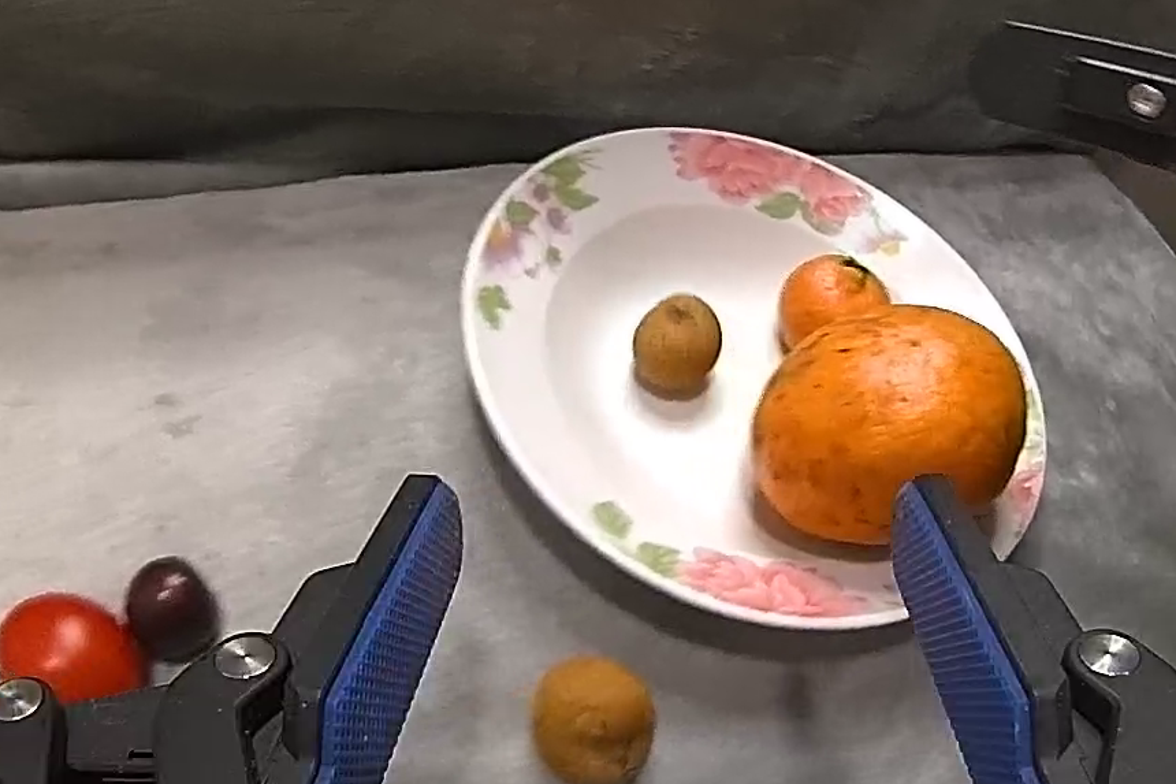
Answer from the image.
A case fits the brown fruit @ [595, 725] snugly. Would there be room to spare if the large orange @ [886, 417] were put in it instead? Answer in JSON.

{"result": "no"}

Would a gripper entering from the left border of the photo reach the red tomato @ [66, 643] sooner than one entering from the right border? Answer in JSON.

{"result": "yes"}

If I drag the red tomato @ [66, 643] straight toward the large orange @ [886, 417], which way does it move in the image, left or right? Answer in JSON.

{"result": "right"}

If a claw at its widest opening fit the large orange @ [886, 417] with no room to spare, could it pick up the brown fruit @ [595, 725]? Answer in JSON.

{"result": "yes"}

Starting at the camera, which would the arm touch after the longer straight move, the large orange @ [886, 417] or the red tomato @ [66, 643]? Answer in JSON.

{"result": "the large orange"}

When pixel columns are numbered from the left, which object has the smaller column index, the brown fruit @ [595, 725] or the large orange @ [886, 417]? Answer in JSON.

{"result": "the brown fruit"}

